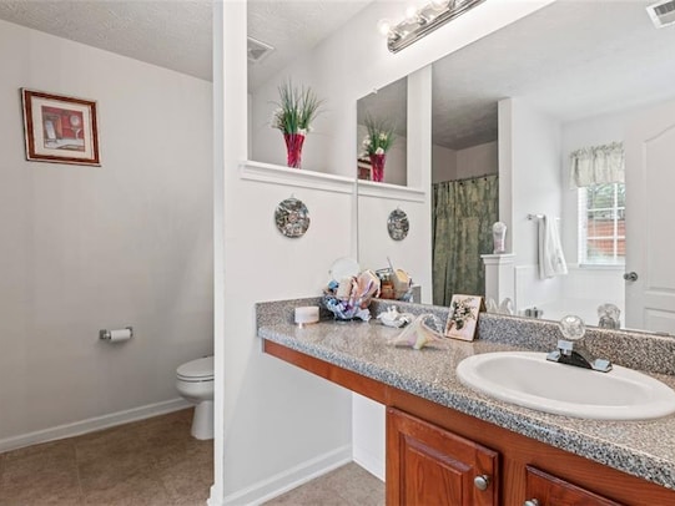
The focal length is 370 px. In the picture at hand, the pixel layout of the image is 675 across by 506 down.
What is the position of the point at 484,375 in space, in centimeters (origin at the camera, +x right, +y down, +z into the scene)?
(42, 35, 105)

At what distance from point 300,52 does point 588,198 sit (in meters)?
2.06

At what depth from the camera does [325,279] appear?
6.45 feet

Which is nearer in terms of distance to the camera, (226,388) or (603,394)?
(603,394)

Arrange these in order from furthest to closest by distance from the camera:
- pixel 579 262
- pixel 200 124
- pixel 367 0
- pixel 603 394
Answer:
pixel 200 124, pixel 367 0, pixel 579 262, pixel 603 394

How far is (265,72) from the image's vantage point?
278 cm

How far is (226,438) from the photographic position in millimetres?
1659

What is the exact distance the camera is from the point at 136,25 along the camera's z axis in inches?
88.9

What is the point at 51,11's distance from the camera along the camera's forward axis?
7.02ft

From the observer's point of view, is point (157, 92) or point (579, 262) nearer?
point (579, 262)

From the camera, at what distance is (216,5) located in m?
1.65

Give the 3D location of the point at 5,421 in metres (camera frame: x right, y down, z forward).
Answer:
(-1.94, 0.99, 2.22)

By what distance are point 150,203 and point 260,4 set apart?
1.52 metres

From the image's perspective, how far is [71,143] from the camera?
243 cm

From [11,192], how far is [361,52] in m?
2.21

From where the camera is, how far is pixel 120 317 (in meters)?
2.59

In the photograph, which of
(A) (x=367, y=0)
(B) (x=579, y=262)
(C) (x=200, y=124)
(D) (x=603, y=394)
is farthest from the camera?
(C) (x=200, y=124)

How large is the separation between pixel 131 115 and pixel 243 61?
138 cm

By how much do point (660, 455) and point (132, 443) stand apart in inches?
103

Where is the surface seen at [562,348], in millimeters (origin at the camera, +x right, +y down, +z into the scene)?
(651, 276, 1056)

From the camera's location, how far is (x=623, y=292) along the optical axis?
1.14 metres

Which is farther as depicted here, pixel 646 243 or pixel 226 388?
pixel 226 388

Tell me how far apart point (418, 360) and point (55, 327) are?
2.37m
